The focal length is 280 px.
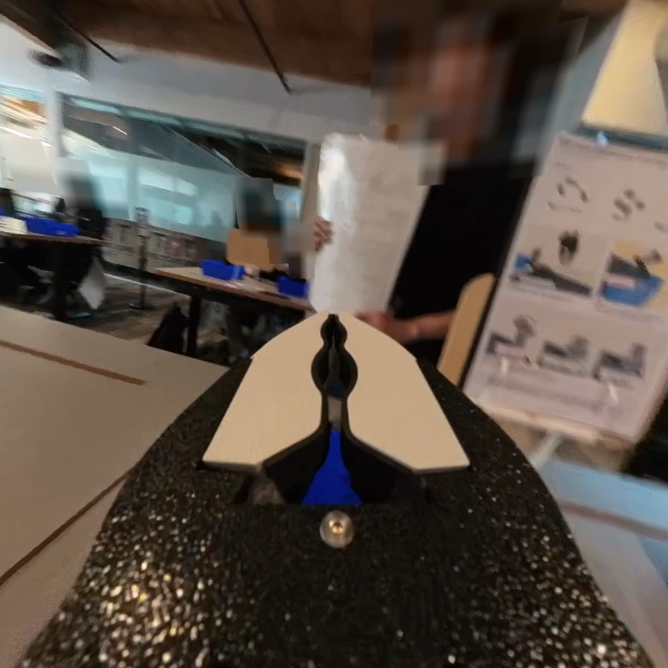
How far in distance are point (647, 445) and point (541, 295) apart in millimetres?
1300

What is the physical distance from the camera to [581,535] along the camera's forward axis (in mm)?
461

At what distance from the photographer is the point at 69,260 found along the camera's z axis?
2585mm

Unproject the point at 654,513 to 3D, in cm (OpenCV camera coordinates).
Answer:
(63.6, 35.7, 55.6)

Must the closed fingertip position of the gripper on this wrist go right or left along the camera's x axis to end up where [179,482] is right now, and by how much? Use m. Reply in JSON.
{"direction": "left", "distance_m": 0.033}

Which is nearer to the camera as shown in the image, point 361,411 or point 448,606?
point 448,606

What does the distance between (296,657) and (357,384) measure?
0.188 ft

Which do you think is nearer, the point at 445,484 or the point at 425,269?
the point at 445,484

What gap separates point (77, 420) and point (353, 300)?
608 millimetres

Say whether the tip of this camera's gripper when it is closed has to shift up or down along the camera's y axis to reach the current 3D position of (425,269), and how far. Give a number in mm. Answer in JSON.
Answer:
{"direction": "up", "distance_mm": 156}

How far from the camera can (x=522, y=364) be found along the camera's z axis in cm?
47.3

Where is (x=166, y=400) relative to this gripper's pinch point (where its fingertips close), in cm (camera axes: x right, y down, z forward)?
(-33.7, 14.3, 42.0)

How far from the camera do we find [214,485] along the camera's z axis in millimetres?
60

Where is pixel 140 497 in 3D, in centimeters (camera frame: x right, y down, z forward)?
(-4.0, 3.3, 5.7)

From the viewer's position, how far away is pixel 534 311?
0.458 m

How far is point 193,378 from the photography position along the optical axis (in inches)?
26.14

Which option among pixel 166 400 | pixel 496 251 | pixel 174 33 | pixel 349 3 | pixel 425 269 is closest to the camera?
pixel 166 400

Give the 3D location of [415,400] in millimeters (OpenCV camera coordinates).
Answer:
(23, 19, 81)

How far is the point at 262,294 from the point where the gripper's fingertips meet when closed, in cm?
178.5

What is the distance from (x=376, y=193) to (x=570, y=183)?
372mm

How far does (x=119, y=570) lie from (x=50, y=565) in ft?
1.265

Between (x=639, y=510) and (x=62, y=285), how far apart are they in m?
3.673

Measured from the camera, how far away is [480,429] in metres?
0.073

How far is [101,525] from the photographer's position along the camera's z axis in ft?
1.054

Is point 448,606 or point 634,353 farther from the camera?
point 634,353

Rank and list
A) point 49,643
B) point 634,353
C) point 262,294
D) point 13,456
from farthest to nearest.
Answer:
point 262,294 > point 634,353 > point 13,456 > point 49,643

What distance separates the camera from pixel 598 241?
0.434 meters
